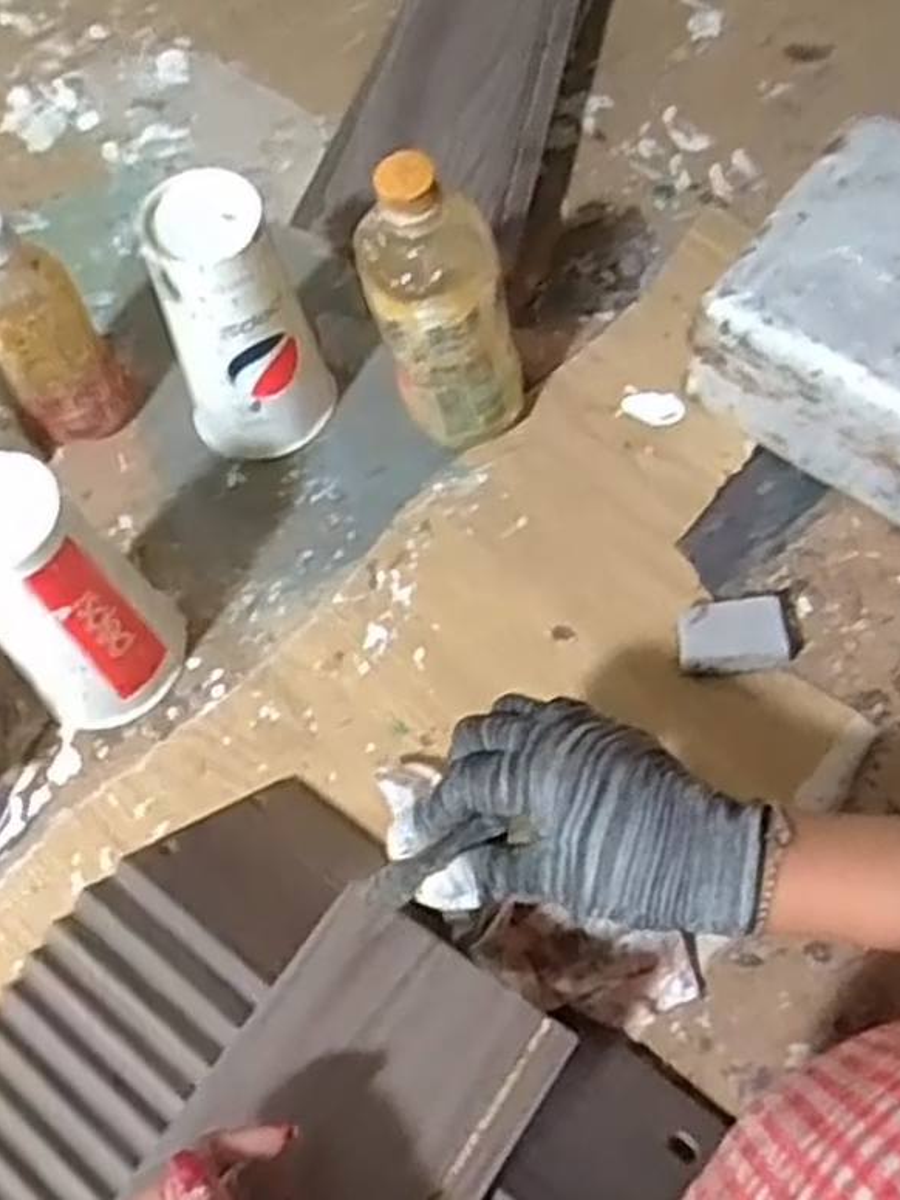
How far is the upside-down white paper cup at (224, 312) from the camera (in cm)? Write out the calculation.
Edges: (172, 175), (285, 454)
True size ≈ 17.1 cm
Apparent size = sqrt((285 - 172)^2 + (454 - 175)^2) = 301 px
Focal length ≈ 1160 px
Distance = focal length * true size / apparent size = 1160 * 17.1 / 301 = 65.9 cm
